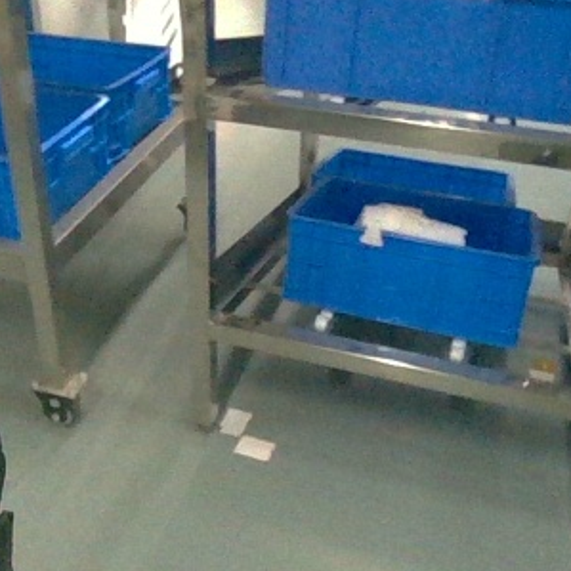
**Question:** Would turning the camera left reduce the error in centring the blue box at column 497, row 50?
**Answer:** no

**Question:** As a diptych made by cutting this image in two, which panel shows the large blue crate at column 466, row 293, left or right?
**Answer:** right

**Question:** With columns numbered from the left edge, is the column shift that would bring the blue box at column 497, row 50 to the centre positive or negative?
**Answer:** negative

